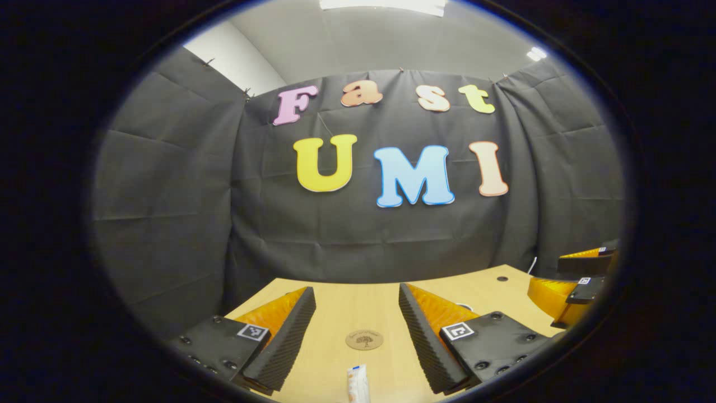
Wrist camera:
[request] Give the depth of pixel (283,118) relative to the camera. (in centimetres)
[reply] 78.1 cm
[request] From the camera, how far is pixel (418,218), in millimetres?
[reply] 736 mm
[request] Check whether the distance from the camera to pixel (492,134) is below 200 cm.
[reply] Yes
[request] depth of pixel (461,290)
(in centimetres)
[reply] 41.3 cm
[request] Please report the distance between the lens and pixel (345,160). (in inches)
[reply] 30.2 in
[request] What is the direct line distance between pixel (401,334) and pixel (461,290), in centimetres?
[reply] 26.8 cm
